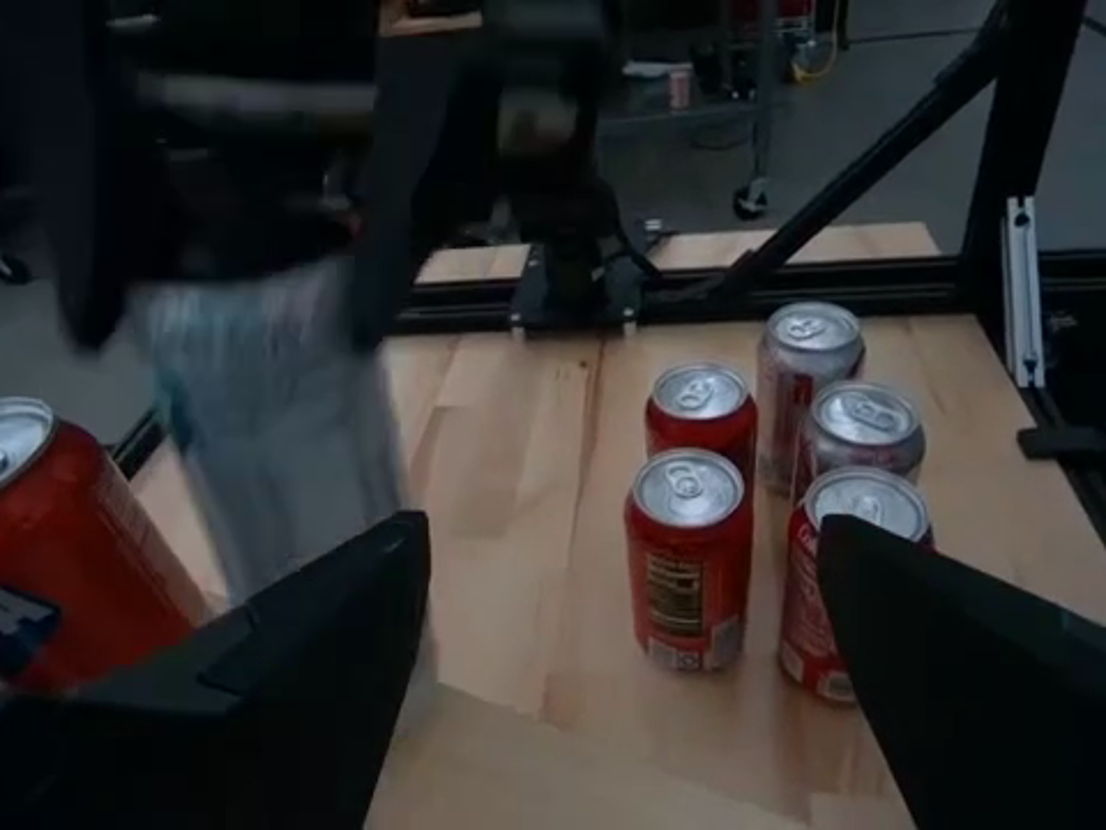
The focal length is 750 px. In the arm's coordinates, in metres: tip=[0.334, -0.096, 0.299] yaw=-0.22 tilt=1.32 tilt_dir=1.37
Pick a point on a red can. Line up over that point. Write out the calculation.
Red can: at (12, 542)
Spot straight below the gripper: below the image
Error right in the image ≈ -0.170 m
Error up in the image ≈ 0.071 m
Image right, in the arm's axes = (cos(yaw), sin(yaw)) = (cos(-0.22), sin(-0.22)) = (0.976, -0.218)
Image up, in the arm's axes = (-sin(yaw), cos(yaw)) = (0.218, 0.976)
Move = error right × image right + error up × image up = -0.170 × (0.976, -0.218) + 0.071 × (0.218, 0.976) = (-0.150, 0.106) m
New position = tip + move = (0.334, -0.096) + (-0.150, 0.106) = (0.184, 0.010) m
Length of the move = √((-0.150)² + 0.106²) = 0.184 m
Lined up to begin with (within 0.02 m)? 0.184 ≥ 0.02, so no
